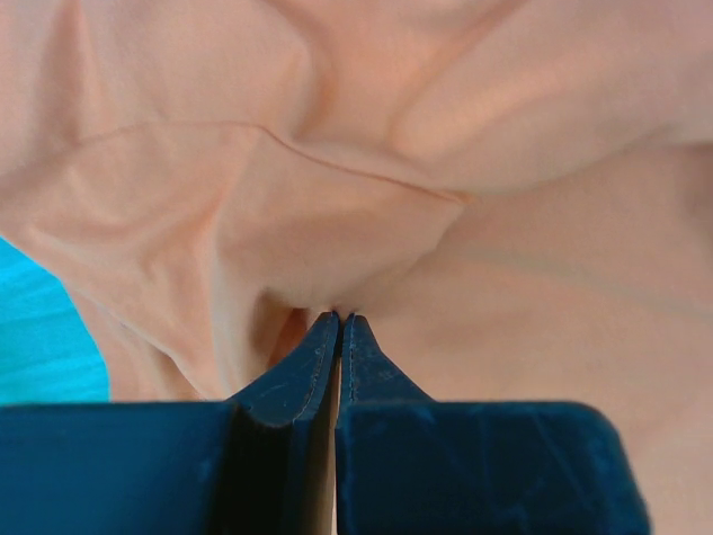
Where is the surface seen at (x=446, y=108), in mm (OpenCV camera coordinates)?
(28, -49, 136)

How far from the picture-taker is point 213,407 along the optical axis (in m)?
0.03

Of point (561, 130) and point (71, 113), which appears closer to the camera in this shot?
point (561, 130)

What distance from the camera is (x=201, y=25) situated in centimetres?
14.1

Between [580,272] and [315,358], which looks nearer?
[315,358]

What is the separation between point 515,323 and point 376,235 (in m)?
0.07

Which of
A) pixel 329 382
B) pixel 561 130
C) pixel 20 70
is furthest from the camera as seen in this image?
pixel 20 70

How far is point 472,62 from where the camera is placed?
0.429 ft

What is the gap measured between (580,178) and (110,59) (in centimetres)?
16.1

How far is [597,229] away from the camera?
0.15 meters

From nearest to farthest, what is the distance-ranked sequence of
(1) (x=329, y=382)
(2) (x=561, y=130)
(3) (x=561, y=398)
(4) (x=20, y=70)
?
(1) (x=329, y=382)
(2) (x=561, y=130)
(4) (x=20, y=70)
(3) (x=561, y=398)

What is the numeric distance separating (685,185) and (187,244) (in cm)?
17.8

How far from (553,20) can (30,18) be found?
0.17 m

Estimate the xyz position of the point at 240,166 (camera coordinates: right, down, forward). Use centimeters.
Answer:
(-4.2, -3.6, 15.9)

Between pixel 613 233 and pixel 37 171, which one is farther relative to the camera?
pixel 37 171

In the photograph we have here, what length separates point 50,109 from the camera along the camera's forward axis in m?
0.16

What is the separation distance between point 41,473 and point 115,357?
219 millimetres

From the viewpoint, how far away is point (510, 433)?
3.2 cm

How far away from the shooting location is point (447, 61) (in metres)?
0.14

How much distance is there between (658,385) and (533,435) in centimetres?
17.3

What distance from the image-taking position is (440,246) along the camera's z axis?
163mm

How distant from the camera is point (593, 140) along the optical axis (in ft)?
0.43

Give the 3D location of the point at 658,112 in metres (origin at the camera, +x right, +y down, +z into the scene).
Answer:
(0.087, -0.045, 0.125)
